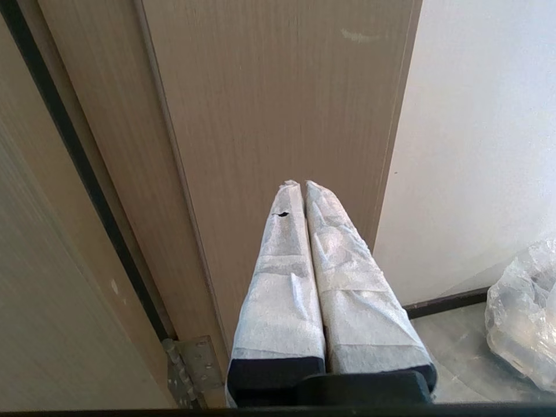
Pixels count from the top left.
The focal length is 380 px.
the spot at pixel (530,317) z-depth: 26 in
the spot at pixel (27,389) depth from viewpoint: 14 in
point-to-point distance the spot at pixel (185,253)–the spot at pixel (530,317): 24 in
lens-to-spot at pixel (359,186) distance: 14 in
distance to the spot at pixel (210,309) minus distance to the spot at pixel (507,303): -10 in
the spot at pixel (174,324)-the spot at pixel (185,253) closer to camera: the spot at pixel (185,253)
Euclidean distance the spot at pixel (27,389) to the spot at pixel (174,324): 7 in
